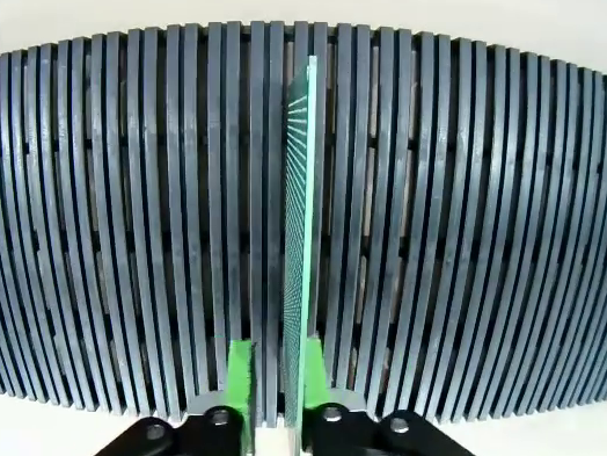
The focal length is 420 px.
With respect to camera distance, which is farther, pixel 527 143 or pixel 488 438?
pixel 488 438

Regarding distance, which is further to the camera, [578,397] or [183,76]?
[578,397]

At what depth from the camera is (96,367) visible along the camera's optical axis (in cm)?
17.4

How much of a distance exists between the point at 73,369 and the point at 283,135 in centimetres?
14.9

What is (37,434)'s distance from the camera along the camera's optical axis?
20.2 centimetres

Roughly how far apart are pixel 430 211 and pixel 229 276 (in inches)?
3.29

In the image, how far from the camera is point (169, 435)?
0.291 ft

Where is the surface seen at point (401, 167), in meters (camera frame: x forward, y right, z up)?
(0.157, 0.037, 0.023)

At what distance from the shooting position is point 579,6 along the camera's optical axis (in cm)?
15.8

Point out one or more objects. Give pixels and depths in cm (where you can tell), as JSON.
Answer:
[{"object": "PCB", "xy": [297, 258]}, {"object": "rack", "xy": [83, 198], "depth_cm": 15.3}]

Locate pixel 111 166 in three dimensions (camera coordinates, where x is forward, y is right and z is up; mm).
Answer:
(151, -74, 25)

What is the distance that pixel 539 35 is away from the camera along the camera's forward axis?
6.42 inches

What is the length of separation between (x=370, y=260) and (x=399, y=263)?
0.01 meters

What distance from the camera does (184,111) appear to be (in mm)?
147

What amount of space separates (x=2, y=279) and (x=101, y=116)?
0.305 ft

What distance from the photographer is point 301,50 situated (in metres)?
0.14

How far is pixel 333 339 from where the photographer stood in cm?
17.6

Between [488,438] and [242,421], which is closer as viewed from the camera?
[242,421]
